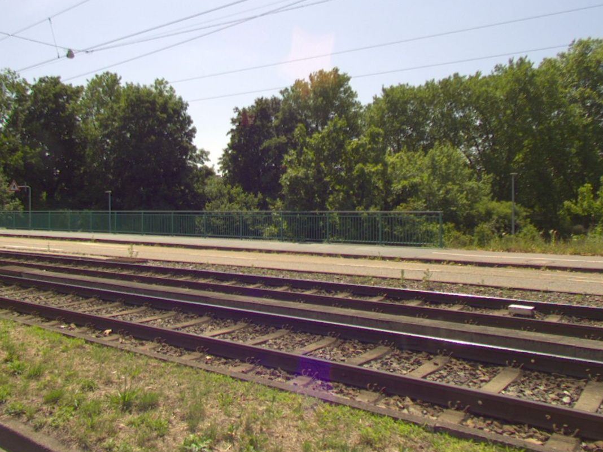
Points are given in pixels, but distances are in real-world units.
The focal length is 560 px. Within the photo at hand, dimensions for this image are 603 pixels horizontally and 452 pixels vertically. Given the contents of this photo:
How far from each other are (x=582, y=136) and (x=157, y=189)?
48.2 m

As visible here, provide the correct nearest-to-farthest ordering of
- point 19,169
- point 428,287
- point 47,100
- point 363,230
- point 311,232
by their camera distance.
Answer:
point 428,287, point 363,230, point 311,232, point 19,169, point 47,100

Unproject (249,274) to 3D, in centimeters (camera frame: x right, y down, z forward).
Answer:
(-108, 97, 1157)

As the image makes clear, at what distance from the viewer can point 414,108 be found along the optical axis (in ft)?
221

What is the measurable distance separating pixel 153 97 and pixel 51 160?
14.2m

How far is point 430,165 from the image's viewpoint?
155ft

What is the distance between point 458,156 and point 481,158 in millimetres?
21936

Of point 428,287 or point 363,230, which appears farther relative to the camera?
point 363,230

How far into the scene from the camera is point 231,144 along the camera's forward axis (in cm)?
6632

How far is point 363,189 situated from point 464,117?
140ft

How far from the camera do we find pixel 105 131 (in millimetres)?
56266

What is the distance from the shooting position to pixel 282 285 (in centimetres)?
1082

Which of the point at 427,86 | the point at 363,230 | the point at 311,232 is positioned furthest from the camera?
the point at 427,86

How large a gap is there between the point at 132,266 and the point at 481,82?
6300 cm

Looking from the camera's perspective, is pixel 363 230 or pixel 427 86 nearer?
pixel 363 230

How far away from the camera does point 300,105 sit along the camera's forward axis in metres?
66.9

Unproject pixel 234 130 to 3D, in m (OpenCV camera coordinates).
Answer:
(-8.21, -11.29, 67.79)

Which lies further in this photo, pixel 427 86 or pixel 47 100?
pixel 427 86

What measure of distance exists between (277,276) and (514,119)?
205 feet

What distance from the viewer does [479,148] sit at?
7423cm

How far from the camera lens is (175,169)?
58.4 meters

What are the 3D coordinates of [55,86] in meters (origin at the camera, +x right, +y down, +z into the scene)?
(-28.89, -15.88, 62.96)

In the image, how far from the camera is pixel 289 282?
11.0 meters
